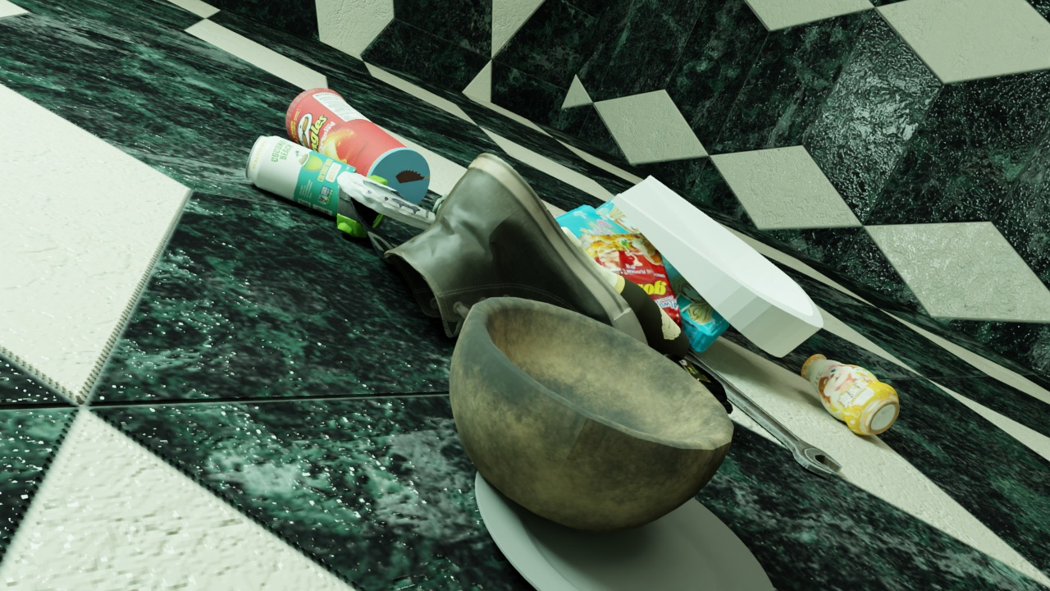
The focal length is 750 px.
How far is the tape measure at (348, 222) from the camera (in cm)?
73.5
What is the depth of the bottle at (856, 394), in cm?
83.9
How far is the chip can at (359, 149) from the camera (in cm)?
91.1
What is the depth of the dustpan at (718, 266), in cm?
85.7
